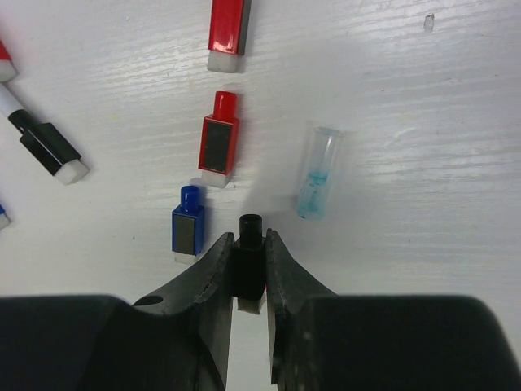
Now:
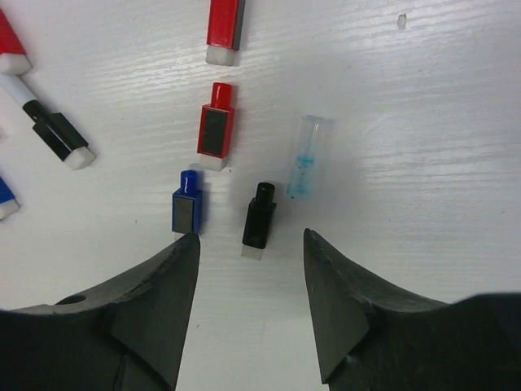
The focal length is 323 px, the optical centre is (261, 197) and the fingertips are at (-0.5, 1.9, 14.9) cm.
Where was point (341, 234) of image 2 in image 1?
[356, 255]
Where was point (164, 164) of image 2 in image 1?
[163, 178]
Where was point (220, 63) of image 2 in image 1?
[223, 70]
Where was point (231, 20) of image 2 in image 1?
[236, 23]
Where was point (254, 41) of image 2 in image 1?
[261, 45]
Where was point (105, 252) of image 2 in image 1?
[101, 268]
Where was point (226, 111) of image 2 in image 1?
[230, 123]
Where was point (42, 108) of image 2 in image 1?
[30, 118]
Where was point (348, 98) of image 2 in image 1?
[367, 109]
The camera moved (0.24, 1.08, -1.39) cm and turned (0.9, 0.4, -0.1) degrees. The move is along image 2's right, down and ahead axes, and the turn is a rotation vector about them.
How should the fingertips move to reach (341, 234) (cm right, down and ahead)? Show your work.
Same point in image 1: (356, 255)
Lens distortion: small
With the camera's turn undone = (356, 255) rotated by (-0.9, -0.4, 0.1) degrees = (354, 260)
Disparity in y = 260 − 234 = 26 px
Pixels from centre = 260 − 197 = 63 px
Depth = (focal length × move down − pixels from centre × move ahead) ÷ disparity = (323 × 1.08 − 63 × (-1.39)) ÷ 26 = (348.84 − (-87.57)) ÷ 26 = 436.41 ÷ 26 = 16.8 cm
Right of the camera = (x − centre x) × depth ÷ focal length = (341 − 261) × 16.8 ÷ 323 = 4.2 cm
Down from the camera = (y − centre y) × depth ÷ focal length = (234 − 197) × 16.8 ÷ 323 = 1.9 cm
Offset = (right, down, depth) − fingertips = (4.2, 1.9, 16.8) − (-0.5, 1.9, 14.9) = (4.7, 0.0, 1.9) cm
If I closed now, would that point be between the fingertips? maybe
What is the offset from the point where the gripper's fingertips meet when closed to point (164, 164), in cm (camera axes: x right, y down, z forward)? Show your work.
Same point in image 1: (163, 178)
Lens distortion: small
With the camera's turn undone = (163, 178) rotated by (-0.9, -0.4, 0.1) degrees = (161, 183)
Disparity in y = 183 − 164 = 19 px
Pixels from centre = 183 − 197 = -14 px
Depth = (focal length × move down − pixels from centre × move ahead) ÷ disparity = (323 × 1.08 − (-14) × (-1.39)) ÷ 19 = (348.84 − 19.46) ÷ 19 = 329.38 ÷ 19 = 17.3 cm
Right of the camera = (x − centre x) × depth ÷ focal length = (164 − 261) × 17.3 ÷ 323 = -5.2 cm
Down from the camera = (y − centre y) × depth ÷ focal length = (164 − 197) × 17.3 ÷ 323 = -1.8 cm
Offset = (right, down, depth) − fingertips = (-5.2, -1.8, 17.3) − (-0.5, 1.9, 14.9) = (-4.7, -3.7, 2.4) cm
If I closed now, would that point be between the fingertips? no
